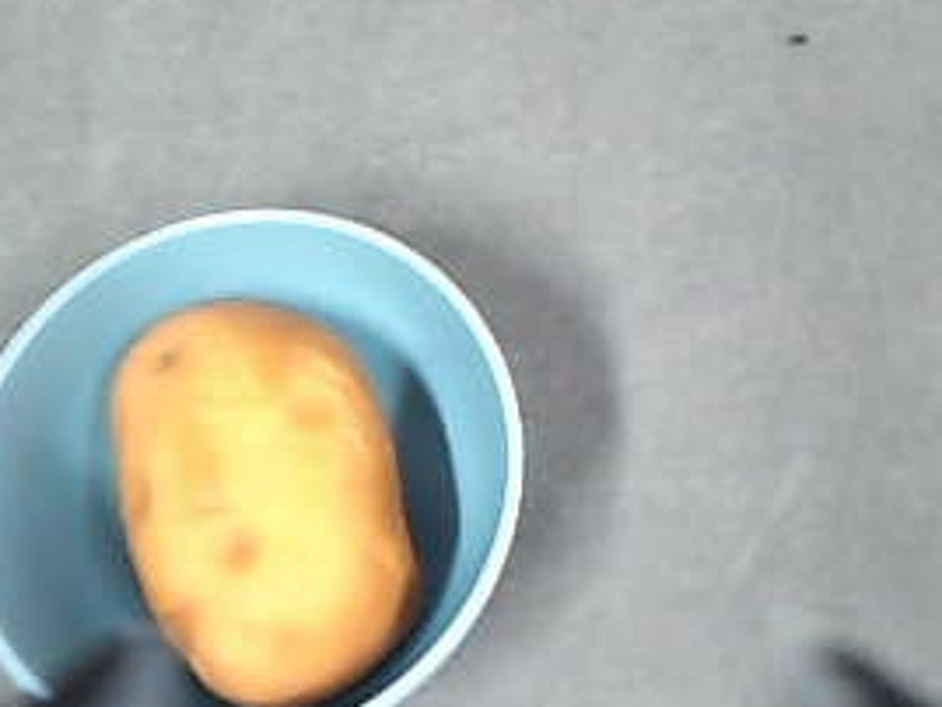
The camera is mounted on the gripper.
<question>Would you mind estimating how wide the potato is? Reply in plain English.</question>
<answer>The physical width of the potato comes out to 2.3 inches.</answer>
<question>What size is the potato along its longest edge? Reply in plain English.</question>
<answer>The estimated length of the potato is 3.5 inches.</answer>
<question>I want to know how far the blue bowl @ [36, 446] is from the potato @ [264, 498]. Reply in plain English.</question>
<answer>The actual distance between the blue bowl and the potato is close to 2.4 inches.</answer>
